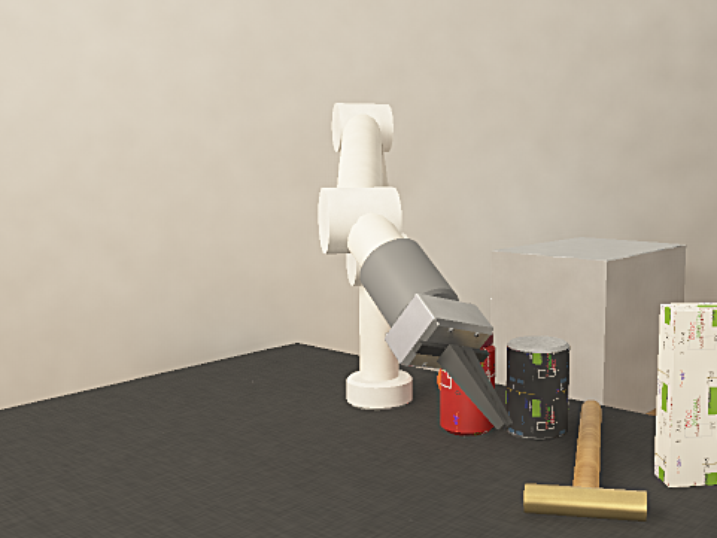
### Distance of the hammer @ <586, 483> from camera < 0.33 m? Reply YES or NO.
NO.

### So how far away from us is the can @ <538, 386> in this picture? Roughly is fine.
About 0.94 m.

### how far away is the box @ <707, 394> from the camera in this shot
Roughly is fine.
Depth: 0.79 m.

### Find the distance between the point at <559, 401> and the camera. Roughly is fine.
Maybe 0.95 m.

### Which has the larger depth value, the point at <622, 531> or the point at <644, 422>?
The point at <644, 422> is farther.

### In the actual world, the box @ <707, 394> is how far from the hammer @ <586, 483>? Roughly is fine.
Around 0.15 m, point to point.

### For the log: distance between the can @ <538, 386> and the point at <537, 426>? Roughly is fine.
Just about 0.05 m.

